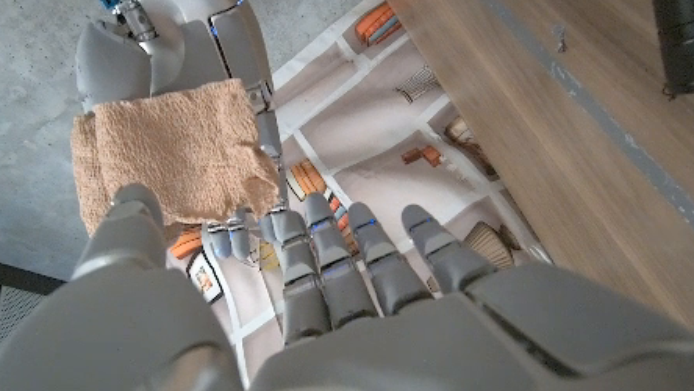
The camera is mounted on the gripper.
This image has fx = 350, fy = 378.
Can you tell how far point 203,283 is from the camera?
approx. 68.0 centimeters
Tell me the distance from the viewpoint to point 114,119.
approx. 17.2 centimeters
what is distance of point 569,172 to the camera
approx. 37.2 centimeters
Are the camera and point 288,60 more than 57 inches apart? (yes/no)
no
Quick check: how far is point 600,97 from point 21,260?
approx. 168.2 centimeters
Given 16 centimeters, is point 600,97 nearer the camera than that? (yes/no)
no
